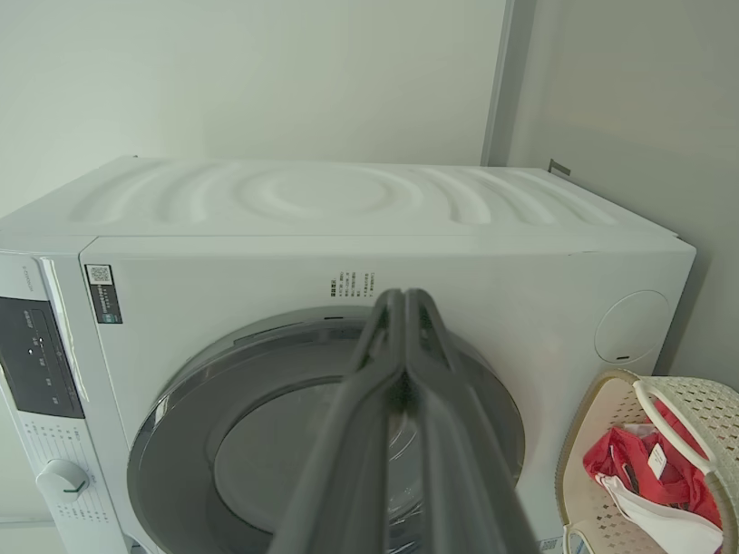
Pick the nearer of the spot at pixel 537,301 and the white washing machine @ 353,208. the spot at pixel 537,301
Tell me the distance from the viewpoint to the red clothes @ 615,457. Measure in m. 0.511 meters
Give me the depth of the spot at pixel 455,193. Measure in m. 0.647 meters
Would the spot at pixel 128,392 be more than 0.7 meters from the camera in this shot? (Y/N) N
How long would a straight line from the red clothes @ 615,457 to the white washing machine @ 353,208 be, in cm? 45.0 centimeters
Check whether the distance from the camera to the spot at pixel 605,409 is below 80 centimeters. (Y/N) Y
